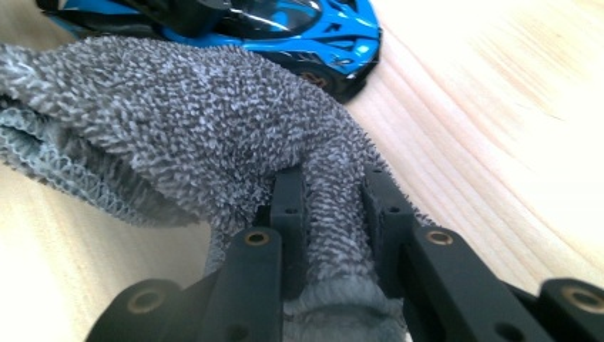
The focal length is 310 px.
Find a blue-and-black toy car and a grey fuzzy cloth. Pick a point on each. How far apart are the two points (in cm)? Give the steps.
Blue-and-black toy car: pixel (318, 36), depth ≈ 13.6 cm
Grey fuzzy cloth: pixel (158, 126), depth ≈ 6.9 cm
Gap across the image ≈ 6.3 cm
Depth gap = 13.6 − 6.9 = 6.7 cm
Total distance = √(gap across the image² + depth gap²) = √(6.3² + 6.7²) = 9.2 cm
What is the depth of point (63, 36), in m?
0.157
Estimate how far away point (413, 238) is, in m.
0.069
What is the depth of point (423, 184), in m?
0.136
